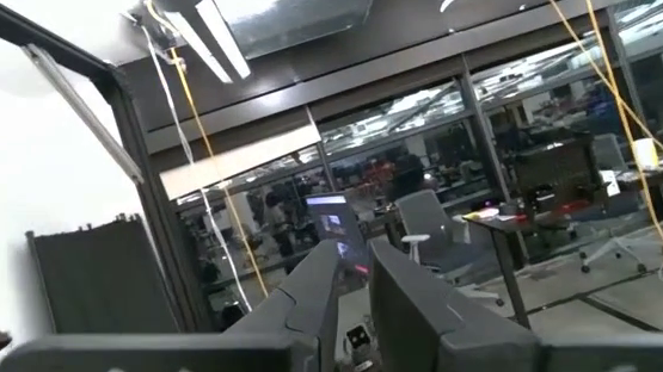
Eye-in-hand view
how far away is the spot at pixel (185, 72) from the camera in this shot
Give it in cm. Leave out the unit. 371.2
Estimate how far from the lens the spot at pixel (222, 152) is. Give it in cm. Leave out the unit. 383.3
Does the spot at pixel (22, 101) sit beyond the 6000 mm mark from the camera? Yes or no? no
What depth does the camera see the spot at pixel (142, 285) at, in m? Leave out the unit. 3.303
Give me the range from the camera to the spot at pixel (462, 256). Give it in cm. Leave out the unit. 383.4
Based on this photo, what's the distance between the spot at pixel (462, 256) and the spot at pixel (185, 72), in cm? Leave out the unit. 325.0
